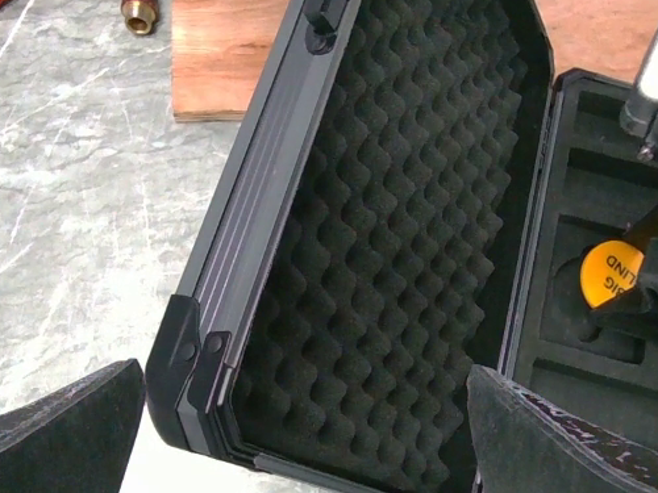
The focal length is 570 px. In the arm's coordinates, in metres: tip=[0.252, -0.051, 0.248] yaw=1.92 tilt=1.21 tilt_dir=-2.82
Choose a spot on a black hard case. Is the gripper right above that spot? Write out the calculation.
Black hard case: at (403, 69)
Where the gripper would land: (293, 420)
Gap right in the picture ≈ 0.050 m
Gap up in the picture ≈ 0.178 m
Picture right, in the arm's axes = (cos(yaw), sin(yaw)) = (cos(1.92), sin(1.92)) = (-0.342, 0.940)
Picture up, in the arm's axes = (-sin(yaw), cos(yaw)) = (-0.940, -0.342)
Move = gap right * picture right + gap up * picture up = 0.050 * (-0.342, 0.940) + 0.178 * (-0.940, -0.342) = (-0.184, -0.014) m
Goal = tip + move = (0.252, -0.051) + (-0.184, -0.014) = (0.068, -0.065) m
Distance to move = sqrt((-0.184)^2 + (-0.014)^2) = 0.185 m
Lined up (within 0.02 m)? 0.185 >= 0.02, so no
